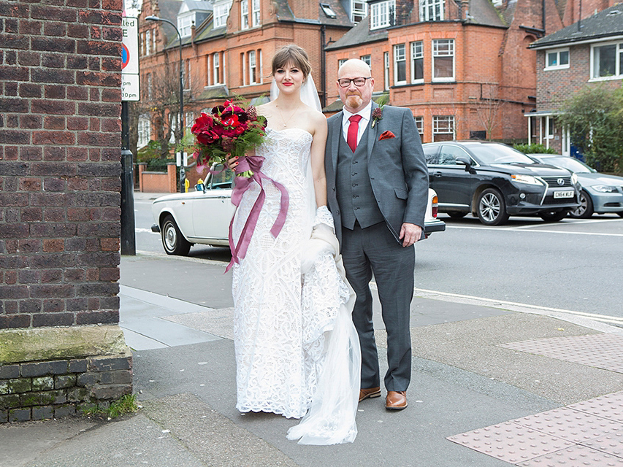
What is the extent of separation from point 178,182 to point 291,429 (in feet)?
132

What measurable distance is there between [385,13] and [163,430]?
130ft

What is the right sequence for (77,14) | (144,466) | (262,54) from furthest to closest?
1. (262,54)
2. (77,14)
3. (144,466)

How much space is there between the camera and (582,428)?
400 cm

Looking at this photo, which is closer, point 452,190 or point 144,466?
point 144,466

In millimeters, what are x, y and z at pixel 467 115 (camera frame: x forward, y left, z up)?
(37761, -7959, 6036)

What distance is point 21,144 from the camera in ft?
13.4

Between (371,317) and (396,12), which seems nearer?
(371,317)

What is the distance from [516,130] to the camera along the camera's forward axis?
39.7m

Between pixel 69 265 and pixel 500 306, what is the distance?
5017 mm

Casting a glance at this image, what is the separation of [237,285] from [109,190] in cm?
96

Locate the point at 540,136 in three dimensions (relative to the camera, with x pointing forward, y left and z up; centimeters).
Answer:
(3562, -1102, 466)

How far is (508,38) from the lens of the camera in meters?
39.0

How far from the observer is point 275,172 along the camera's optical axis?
14.7ft

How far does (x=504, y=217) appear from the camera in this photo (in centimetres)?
1635

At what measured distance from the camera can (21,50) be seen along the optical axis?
13.3 ft

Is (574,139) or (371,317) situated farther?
(574,139)

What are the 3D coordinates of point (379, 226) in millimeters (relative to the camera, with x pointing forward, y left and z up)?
(4441, -409, 42)

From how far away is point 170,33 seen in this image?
5754 centimetres

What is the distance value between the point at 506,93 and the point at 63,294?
37.6m

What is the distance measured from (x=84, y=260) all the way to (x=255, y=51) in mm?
45335

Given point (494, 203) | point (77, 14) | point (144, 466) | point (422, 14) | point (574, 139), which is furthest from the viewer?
point (422, 14)

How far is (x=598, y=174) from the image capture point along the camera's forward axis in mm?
18747
